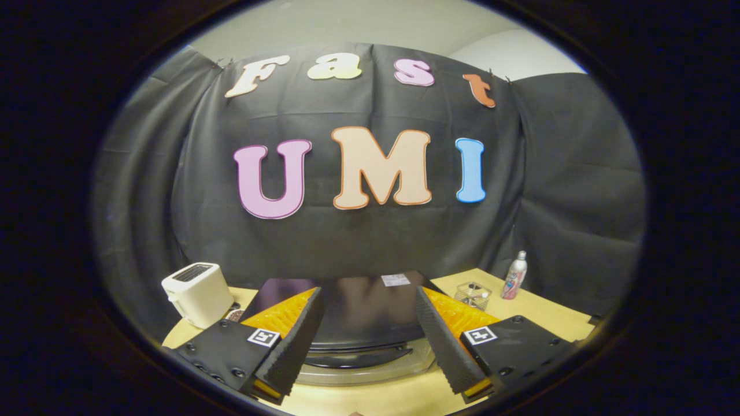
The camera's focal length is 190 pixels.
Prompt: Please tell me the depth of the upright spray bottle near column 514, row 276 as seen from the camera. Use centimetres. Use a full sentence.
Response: The camera sees the upright spray bottle near column 514, row 276 at a depth of 44.6 centimetres.

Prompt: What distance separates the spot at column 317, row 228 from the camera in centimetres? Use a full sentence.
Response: Seen from the camera, the spot at column 317, row 228 lies at a depth of 61.3 centimetres.

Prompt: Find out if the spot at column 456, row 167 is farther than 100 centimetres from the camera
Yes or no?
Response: no

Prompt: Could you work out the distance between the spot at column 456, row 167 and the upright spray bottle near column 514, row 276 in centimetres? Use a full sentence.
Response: The spot at column 456, row 167 and the upright spray bottle near column 514, row 276 are 51.1 centimetres apart.

